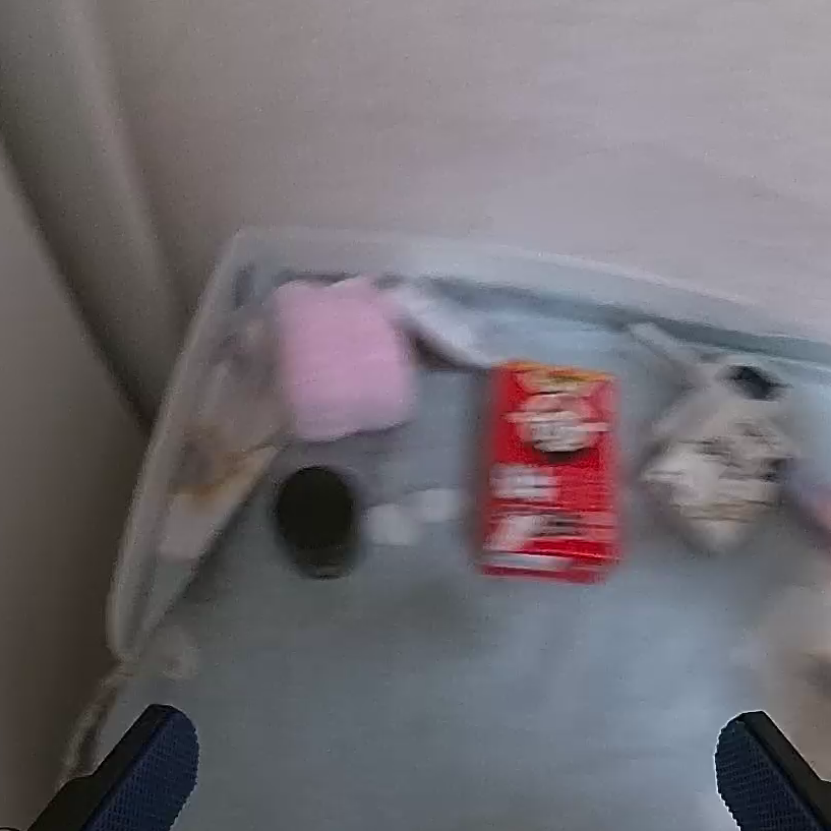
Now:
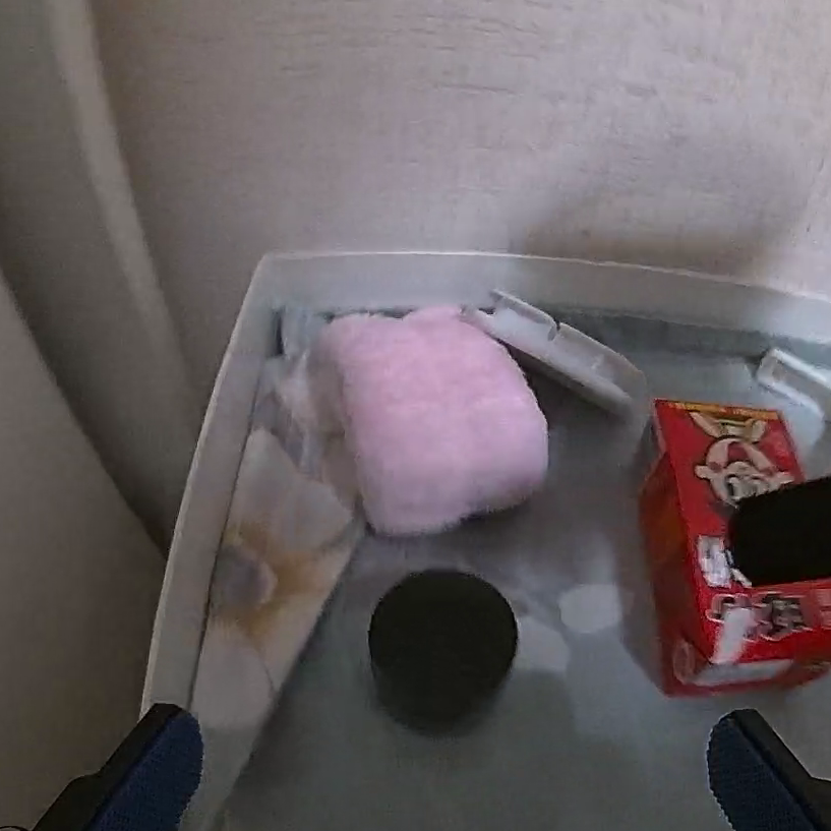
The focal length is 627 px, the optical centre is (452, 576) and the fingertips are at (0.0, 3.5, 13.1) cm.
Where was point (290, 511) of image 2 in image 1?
[236, 419]
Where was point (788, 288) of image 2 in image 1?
[654, 277]
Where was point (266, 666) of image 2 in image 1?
[208, 523]
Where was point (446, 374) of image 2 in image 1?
[349, 334]
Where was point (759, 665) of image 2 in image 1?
[534, 559]
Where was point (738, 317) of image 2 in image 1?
[607, 297]
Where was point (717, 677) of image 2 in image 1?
[510, 563]
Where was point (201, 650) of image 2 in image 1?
[167, 508]
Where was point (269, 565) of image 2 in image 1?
[218, 456]
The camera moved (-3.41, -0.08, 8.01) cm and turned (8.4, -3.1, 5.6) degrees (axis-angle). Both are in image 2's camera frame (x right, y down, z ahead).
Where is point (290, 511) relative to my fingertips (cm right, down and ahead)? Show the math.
Match in image 1: (236, 419)
Lens distortion: too large to triangulate
Estimated depth ~ 17.7 cm
Right of the camera = (x - centre x) * depth / focal length = (290 - 452) * 17.7 / 627 = -4.6 cm
Down from the camera = (y - centre y) * depth / focal length = (511 - 576) * 17.7 / 627 = -1.8 cm
Offset = (right, down, depth) - fingertips = (-4.6, -1.8, 17.7) - (0.0, 3.5, 13.1) = (-4.6, -5.3, 4.6) cm
Between the fingers? no
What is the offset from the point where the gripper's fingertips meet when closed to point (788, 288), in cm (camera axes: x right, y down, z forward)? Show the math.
Match in image 1: (654, 277)
Lens distortion: too large to triangulate
Estimated depth ~ 20.8 cm
Right of the camera ~ 13.7 cm
Down from the camera ~ -11.7 cm
Offset = (right, down, depth) - fingertips = (13.7, -11.7, 20.8) - (0.0, 3.5, 13.1) = (13.7, -15.2, 7.7) cm
Between the fingers? no
